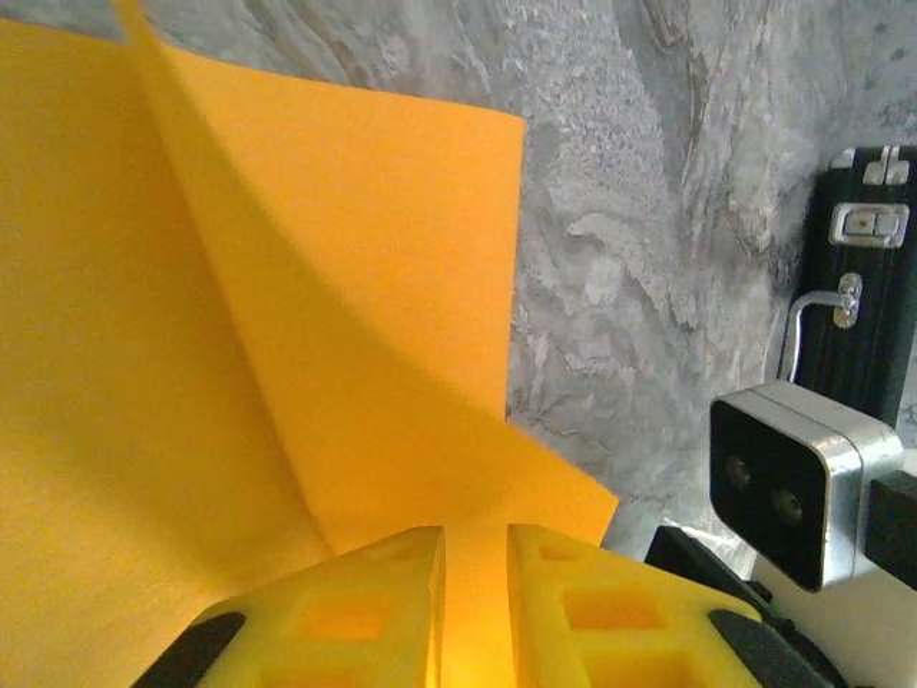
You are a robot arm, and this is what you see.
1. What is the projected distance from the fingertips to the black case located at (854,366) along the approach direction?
About 0.264 m, forward only.
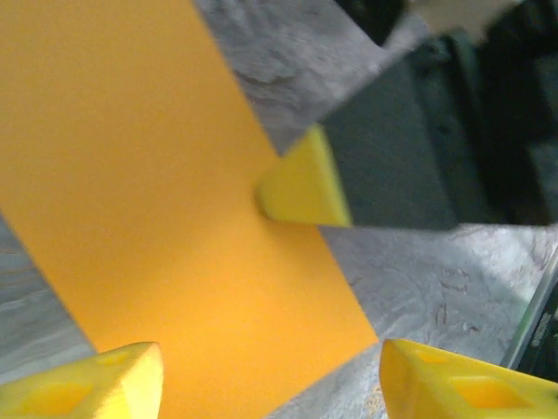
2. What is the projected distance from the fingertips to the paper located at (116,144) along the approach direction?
About 0.067 m, forward only.
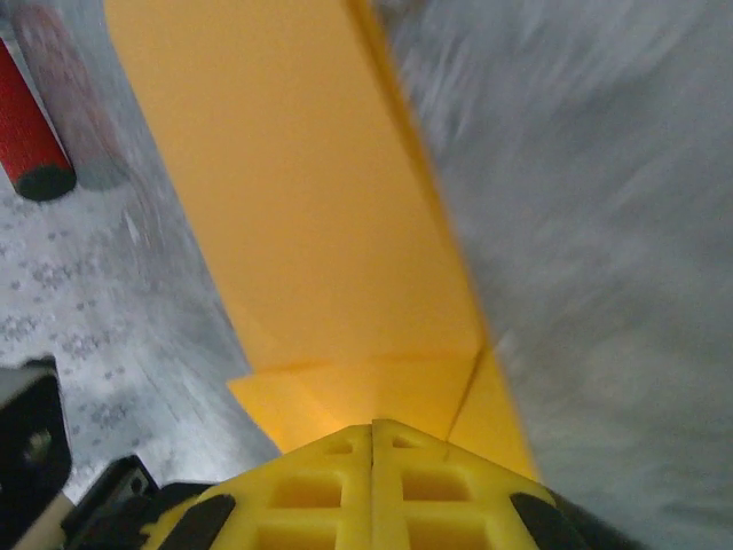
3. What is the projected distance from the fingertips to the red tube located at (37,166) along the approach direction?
About 0.244 m, forward only.
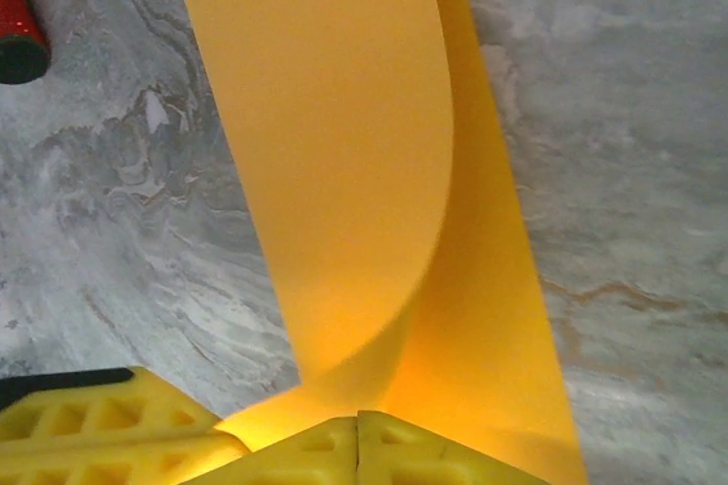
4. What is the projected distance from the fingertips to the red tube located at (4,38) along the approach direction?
About 0.242 m, forward only.
